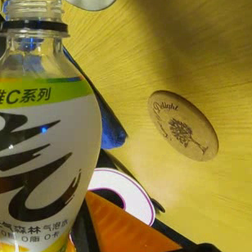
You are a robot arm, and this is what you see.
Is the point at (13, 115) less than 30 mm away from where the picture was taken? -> No
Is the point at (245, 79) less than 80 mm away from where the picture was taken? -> No
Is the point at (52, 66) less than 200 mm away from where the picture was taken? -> Yes
